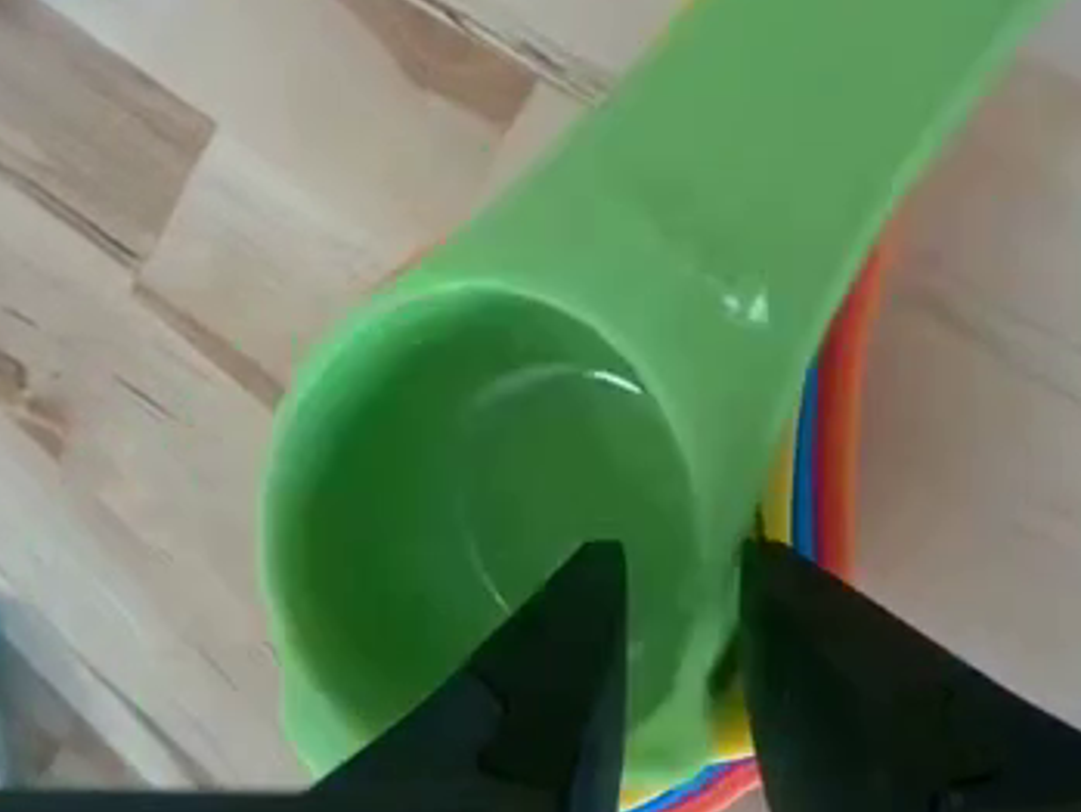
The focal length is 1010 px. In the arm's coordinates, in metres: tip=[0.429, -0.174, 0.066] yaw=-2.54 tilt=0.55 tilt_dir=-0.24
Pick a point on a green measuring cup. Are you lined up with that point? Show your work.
Green measuring cup: at (543, 404)
Where the gripper would land: (693, 590)
Error right in the image ≈ -0.029 m
Error up in the image ≈ 0.022 m
Image right, in the arm's axes = (cos(yaw), sin(yaw)) = (cos(-2.54), sin(-2.54)) = (-0.824, -0.566)
Image up, in the arm's axes = (-sin(yaw), cos(yaw)) = (0.566, -0.824)
Move = error right · image right + error up · image up = -0.029 · (-0.824, -0.566) + 0.022 · (0.566, -0.824) = (0.036, -0.002) m
New position = tip + move = (0.429, -0.174) + (0.036, -0.002) = (0.465, -0.176) m
Distance to move = √(0.036² + (-0.002)²) = 0.036 m
Lined up (within 0.02 m)? 0.036 ≥ 0.02, so no
